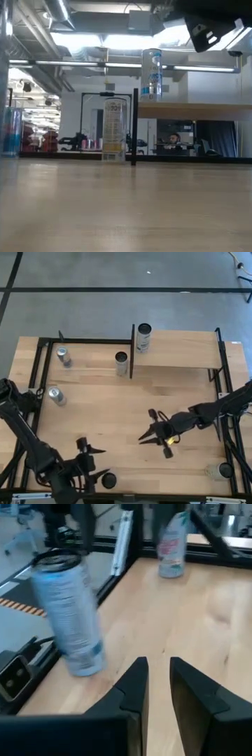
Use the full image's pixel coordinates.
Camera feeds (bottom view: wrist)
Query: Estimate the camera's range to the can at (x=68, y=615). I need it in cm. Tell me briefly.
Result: Measured from the camera, the can at (x=68, y=615) is 24.2cm away.
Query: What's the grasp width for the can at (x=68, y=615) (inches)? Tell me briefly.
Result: From the image, the width of the can at (x=68, y=615) is estimated at 2.2in.
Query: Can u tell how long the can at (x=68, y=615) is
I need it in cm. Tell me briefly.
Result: At its longest, the can at (x=68, y=615) measures roughly 15.9cm.
